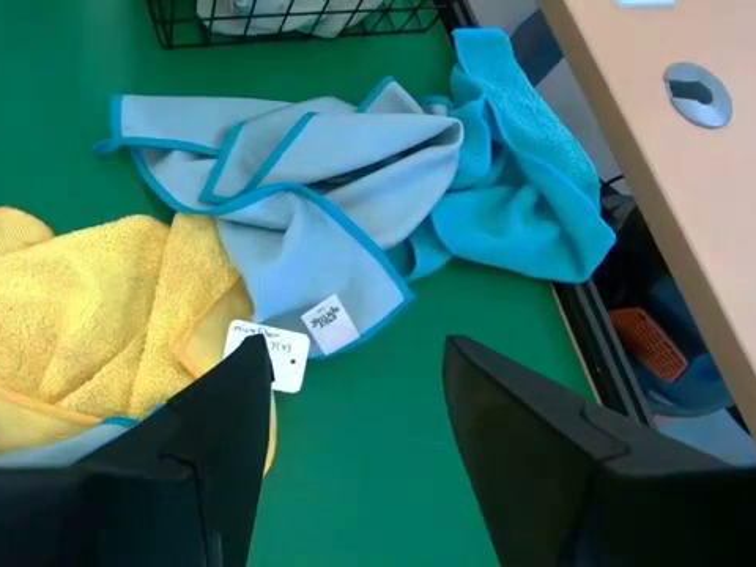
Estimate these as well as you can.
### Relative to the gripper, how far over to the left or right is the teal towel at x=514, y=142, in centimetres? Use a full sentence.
The left/right gap between the gripper fingers and the teal towel at x=514, y=142 measures 14.9 centimetres right.

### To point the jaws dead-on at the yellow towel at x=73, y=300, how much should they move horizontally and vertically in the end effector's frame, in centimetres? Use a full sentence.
To center the yellow towel at x=73, y=300 on the tool axis, the gripper moves 14.3 centimetres left and 5.6 centimetres down.

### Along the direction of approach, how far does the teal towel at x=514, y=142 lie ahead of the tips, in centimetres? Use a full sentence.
Along the gripper's pointing direction, the teal towel at x=514, y=142 lies ahead of the fingertips by 30.5 centimetres.

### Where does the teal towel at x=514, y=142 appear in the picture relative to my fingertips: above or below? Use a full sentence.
In the picture, the teal towel at x=514, y=142 is above the fingertips.

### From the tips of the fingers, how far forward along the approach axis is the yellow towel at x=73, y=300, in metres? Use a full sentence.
To be level with the yellow towel at x=73, y=300, the gripper must still advance 0.174 metres.

